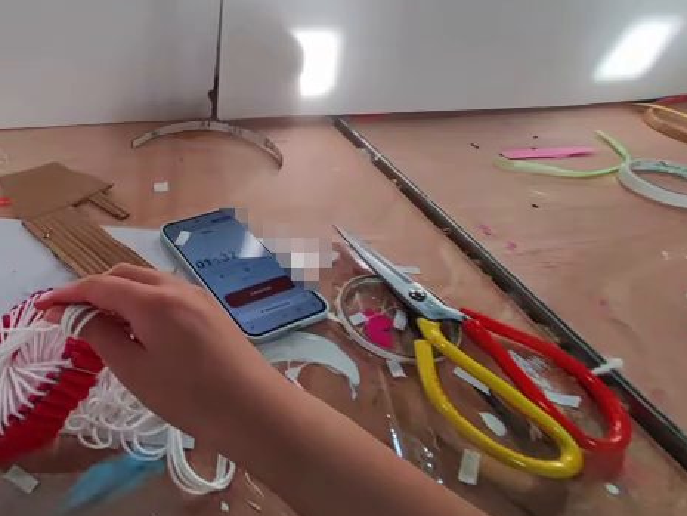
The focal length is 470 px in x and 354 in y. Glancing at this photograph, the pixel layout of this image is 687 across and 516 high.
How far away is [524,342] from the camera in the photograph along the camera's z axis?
0.421 m

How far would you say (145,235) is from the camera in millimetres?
402

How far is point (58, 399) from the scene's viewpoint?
226 millimetres

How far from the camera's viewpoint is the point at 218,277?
383 mm

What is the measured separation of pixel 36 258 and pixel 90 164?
0.182 meters

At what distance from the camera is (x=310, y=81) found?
57.3 centimetres

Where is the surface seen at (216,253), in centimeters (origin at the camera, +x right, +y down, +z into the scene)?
(-10.2, -0.1, 39.7)

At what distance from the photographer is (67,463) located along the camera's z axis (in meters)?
0.270

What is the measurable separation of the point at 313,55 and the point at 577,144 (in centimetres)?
36.9

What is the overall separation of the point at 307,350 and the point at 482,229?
0.252 metres

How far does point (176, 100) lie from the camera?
0.572 meters

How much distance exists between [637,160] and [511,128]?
0.135 meters

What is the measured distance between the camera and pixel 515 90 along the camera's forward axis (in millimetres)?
731

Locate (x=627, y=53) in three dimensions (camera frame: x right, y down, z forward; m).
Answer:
(0.372, -0.372, 0.753)

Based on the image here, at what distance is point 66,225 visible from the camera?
390mm

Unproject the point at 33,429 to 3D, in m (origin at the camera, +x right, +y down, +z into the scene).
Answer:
(-0.149, 0.116, 0.224)
